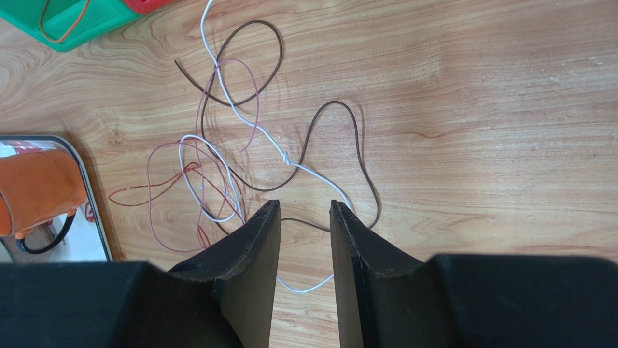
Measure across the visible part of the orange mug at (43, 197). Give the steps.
Physical size ~ 8.6 cm
Opposite edges: (43, 151), (43, 223)
Size in pixels = 223 - 151 = 72 px
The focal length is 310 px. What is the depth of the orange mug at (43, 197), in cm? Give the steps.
Depth = focal length * physical size / size in pixels = 310 * 8.6 / 72 = 37.0 cm
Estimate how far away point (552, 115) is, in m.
0.189
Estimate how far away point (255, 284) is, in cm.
7.7
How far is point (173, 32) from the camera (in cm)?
28.2
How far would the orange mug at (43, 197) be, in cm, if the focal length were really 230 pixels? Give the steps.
Depth = focal length * physical size / size in pixels = 230 * 8.6 / 72 = 27.5 cm
